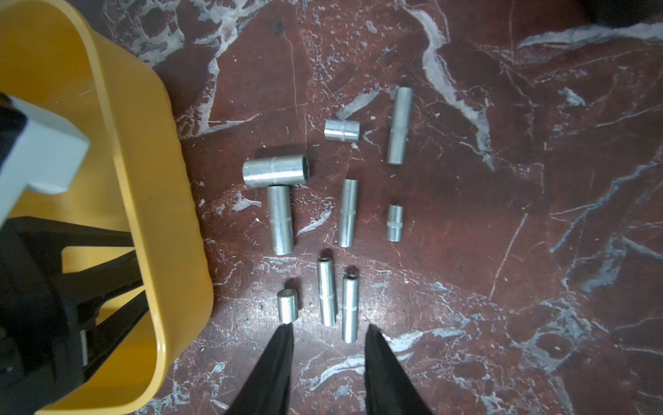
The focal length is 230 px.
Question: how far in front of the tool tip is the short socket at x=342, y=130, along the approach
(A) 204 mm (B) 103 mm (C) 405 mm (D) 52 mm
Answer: B

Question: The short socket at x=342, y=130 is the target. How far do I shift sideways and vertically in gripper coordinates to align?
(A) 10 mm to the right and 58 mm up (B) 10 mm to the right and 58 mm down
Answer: A

